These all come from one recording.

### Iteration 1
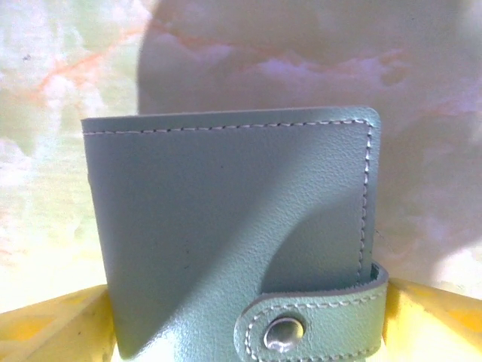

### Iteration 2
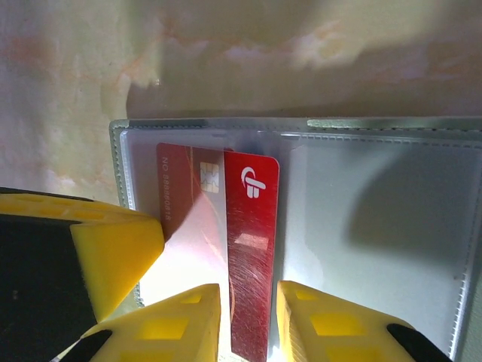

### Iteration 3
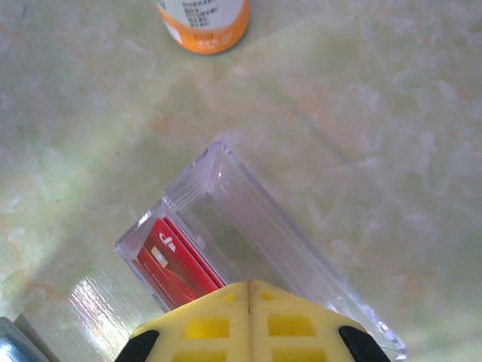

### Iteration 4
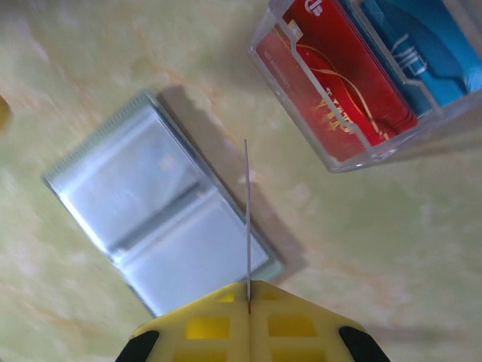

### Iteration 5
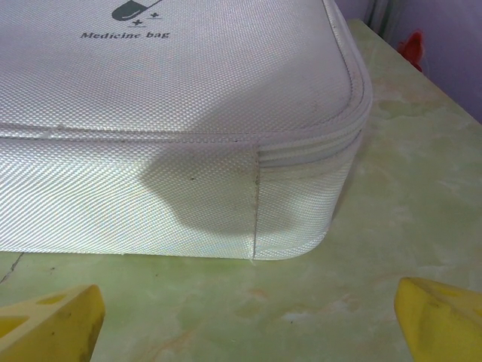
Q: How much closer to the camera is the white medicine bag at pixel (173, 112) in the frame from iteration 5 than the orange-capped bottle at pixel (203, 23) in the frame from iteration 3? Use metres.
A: 0.034
